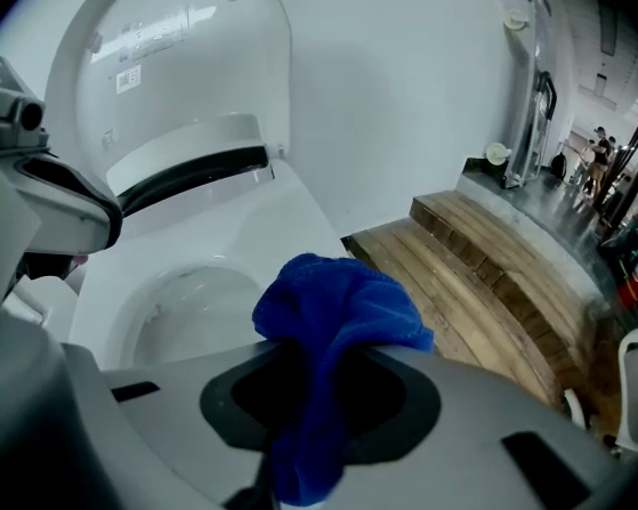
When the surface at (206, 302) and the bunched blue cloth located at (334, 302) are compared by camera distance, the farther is the surface at (206, 302).
